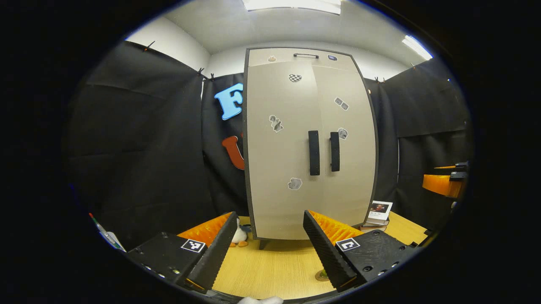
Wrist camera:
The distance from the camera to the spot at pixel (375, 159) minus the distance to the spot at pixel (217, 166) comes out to -24.5 inches.
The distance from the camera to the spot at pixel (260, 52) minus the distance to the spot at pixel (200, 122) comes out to -20.3 inches.
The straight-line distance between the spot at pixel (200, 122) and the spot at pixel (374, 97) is 61.0 inches.
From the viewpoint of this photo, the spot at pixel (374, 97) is 35.0 inches away.
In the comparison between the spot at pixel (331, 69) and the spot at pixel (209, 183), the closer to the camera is the spot at pixel (331, 69).
